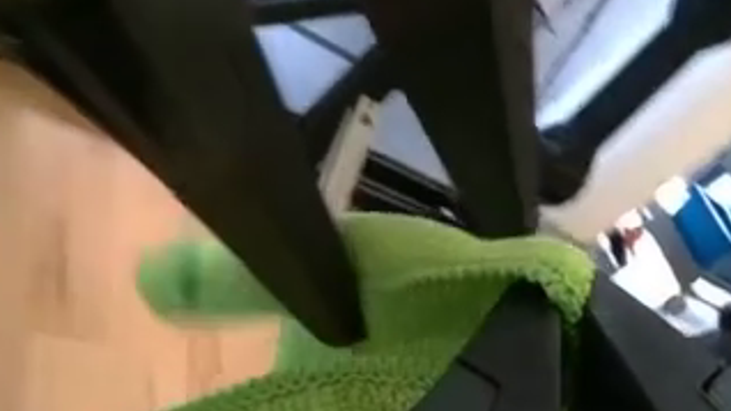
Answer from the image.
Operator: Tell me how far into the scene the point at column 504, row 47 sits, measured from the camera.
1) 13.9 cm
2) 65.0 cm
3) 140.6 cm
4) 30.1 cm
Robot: 1
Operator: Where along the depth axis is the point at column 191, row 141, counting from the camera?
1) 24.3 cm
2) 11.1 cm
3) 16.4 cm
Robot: 2
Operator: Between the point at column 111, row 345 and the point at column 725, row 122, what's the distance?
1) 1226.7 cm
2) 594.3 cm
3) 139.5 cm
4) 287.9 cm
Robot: 4
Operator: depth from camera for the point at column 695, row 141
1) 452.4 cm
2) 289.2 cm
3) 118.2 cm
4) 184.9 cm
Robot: 2
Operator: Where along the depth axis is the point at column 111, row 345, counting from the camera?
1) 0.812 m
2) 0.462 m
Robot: 2
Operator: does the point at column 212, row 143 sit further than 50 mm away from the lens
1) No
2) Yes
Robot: 2
